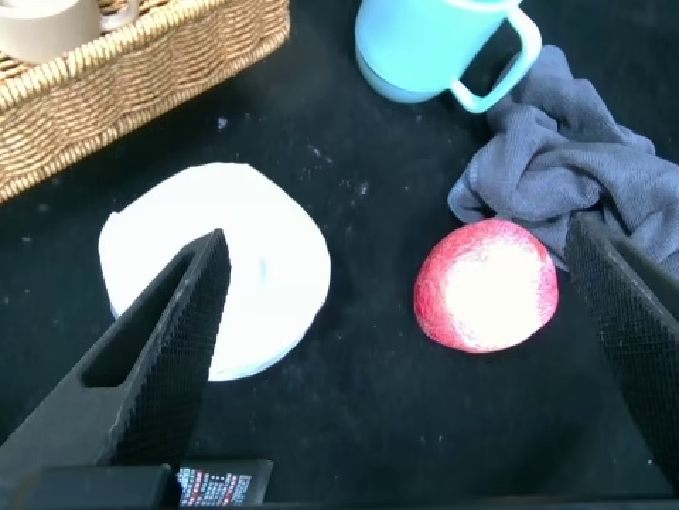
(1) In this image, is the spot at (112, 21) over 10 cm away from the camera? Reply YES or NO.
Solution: YES.
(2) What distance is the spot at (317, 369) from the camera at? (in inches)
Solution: I'd say 9 in.
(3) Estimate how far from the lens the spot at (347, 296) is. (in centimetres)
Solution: The camera is 25 cm from the spot at (347, 296).
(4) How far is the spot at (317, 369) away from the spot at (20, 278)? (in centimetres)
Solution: My estimate is 15 cm.
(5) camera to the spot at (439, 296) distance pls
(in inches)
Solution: Somewhere near 9 in.
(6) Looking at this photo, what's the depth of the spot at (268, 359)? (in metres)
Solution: The depth is 0.22 m.
